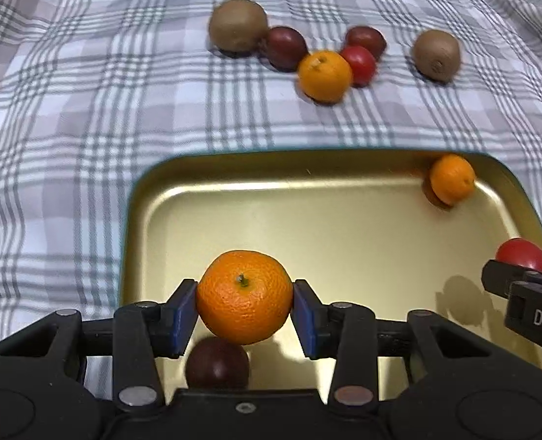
Question: Which sits in front relative to the camera, pixel column 229, row 72 or pixel column 138, row 252?
A) pixel column 138, row 252
B) pixel column 229, row 72
Answer: A)

Question: Which is closer: pixel column 202, row 217, pixel column 98, row 379?
A) pixel column 98, row 379
B) pixel column 202, row 217
Answer: A)

Question: Distance of pixel column 198, row 63 from camera < 30 inches?
A) No
B) Yes
Answer: B)

Question: Tell me the distance between pixel column 229, row 72 and pixel column 138, row 252.
A) 6.8 inches
B) 4.8 inches
Answer: A)

Question: How far apart, point to point, are pixel column 435, row 283 and pixel column 98, row 379?
A) 4.8 inches
B) 2.5 inches
C) 9.3 inches
Answer: C)

Question: what is distance between pixel column 202, row 217 and pixel column 445, row 263
A) 5.0 inches
B) 7.2 inches
Answer: B)

Question: the depth at pixel column 445, row 263?
A) 10.0 inches
B) 6.6 inches
C) 2.9 inches
D) 4.4 inches
Answer: A)

